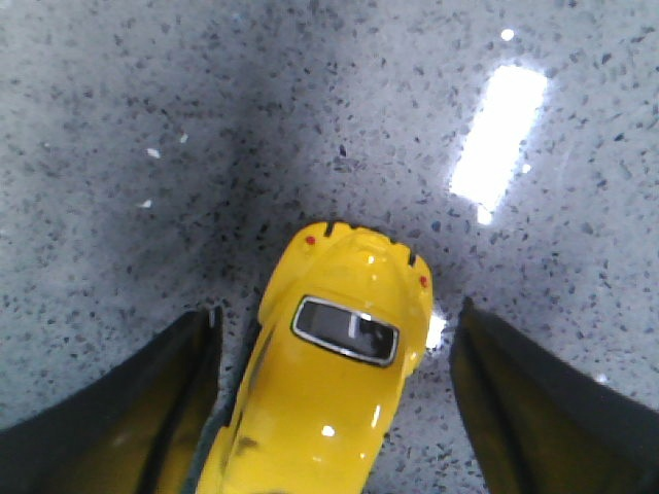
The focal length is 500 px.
additional distance the spot at pixel x=640, y=240 beyond the spot at pixel x=568, y=452: 75 mm
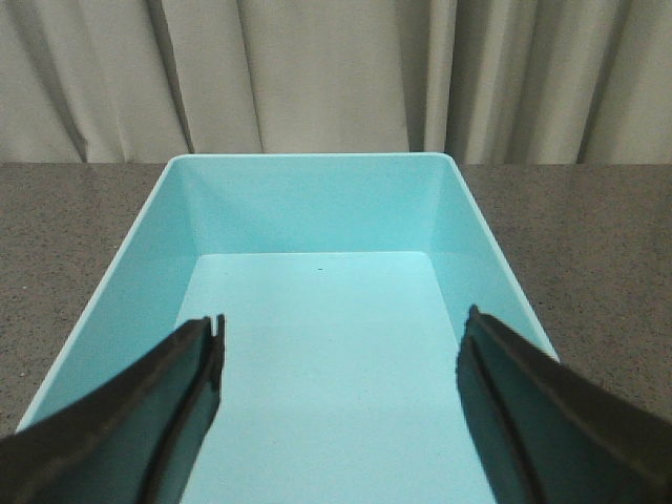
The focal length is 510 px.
additional distance the spot at pixel x=580, y=192 beyond the spot at pixel x=195, y=352: 494 mm
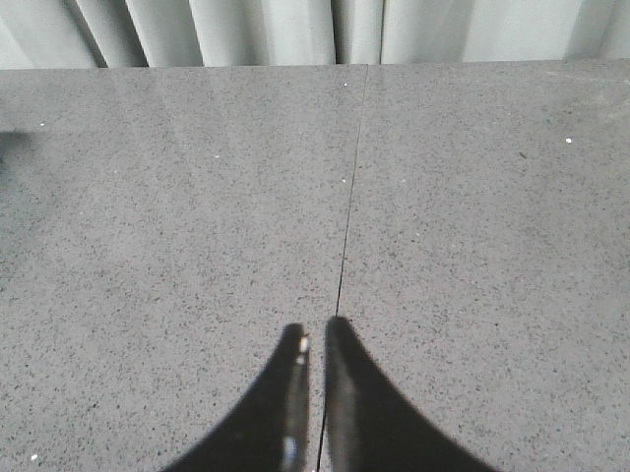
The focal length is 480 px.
additional distance the spot at pixel x=153, y=65 beyond the spot at pixel x=599, y=281: 324 mm
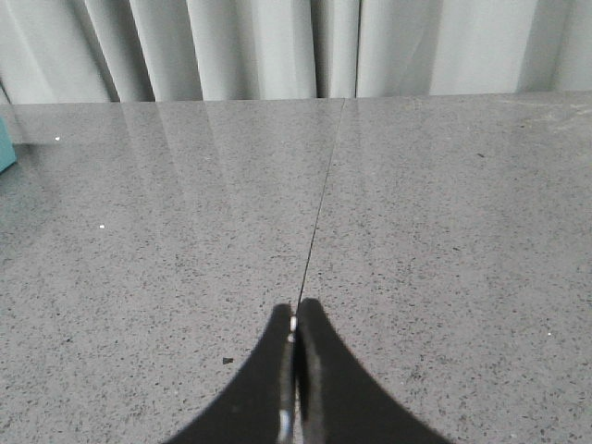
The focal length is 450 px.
additional distance the spot at pixel x=387, y=35 beyond the spot at pixel x=221, y=265: 241 mm
